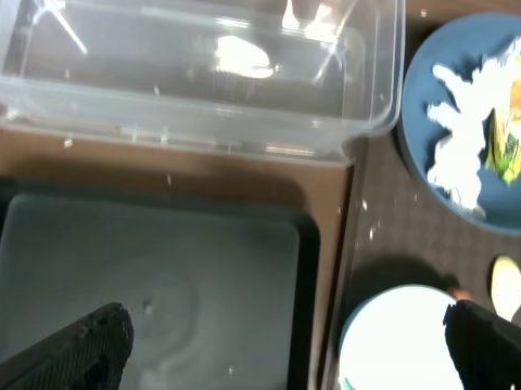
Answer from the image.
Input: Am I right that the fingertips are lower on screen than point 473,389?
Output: no
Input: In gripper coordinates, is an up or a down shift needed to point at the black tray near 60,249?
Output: down
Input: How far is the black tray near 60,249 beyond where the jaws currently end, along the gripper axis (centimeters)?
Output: roughly 17.1 cm
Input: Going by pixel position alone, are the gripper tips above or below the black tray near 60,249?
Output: below
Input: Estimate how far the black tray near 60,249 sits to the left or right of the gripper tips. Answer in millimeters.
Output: left 188 mm
